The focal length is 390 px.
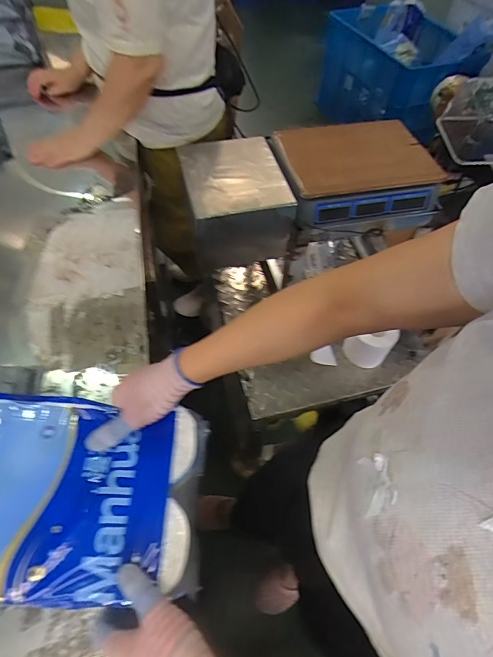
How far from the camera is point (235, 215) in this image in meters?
0.759

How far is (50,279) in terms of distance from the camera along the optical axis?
728 millimetres

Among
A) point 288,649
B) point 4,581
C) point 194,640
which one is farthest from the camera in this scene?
point 288,649

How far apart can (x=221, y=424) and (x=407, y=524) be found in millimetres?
1068

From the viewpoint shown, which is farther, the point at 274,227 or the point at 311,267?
the point at 311,267

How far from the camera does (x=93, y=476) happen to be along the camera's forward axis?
42.5 centimetres

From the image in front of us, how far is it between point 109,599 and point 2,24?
1.428 meters

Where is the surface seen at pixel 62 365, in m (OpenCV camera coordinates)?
(-0.294, 0.058, 0.620)

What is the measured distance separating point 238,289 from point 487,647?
3.239ft

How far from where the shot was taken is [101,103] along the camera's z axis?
0.941 m

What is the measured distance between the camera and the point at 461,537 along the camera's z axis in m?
0.209

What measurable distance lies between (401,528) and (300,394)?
713mm

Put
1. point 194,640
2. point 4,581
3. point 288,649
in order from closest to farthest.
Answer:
point 194,640, point 4,581, point 288,649

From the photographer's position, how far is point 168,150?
101.2 centimetres

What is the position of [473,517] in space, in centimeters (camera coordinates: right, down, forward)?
(12.1, 10.1, 20.7)

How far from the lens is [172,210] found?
1.175m

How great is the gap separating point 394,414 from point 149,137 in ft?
3.280

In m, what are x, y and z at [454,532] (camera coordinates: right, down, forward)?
(0.113, 0.111, 0.212)

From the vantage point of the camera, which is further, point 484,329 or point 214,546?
point 214,546

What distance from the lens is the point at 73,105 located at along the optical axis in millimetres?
1087

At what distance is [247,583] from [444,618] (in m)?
1.047

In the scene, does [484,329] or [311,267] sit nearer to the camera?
[484,329]

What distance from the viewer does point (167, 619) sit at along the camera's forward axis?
34.2cm
